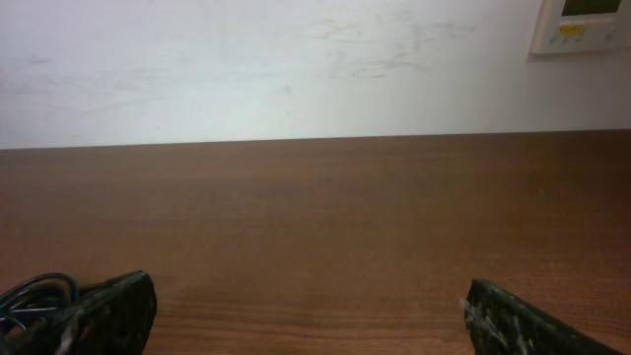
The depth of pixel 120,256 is 363 mm.
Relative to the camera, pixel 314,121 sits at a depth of 616 mm.
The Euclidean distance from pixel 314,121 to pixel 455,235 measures 345 mm.
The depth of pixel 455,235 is 363 mm.
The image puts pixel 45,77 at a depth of 597 mm.
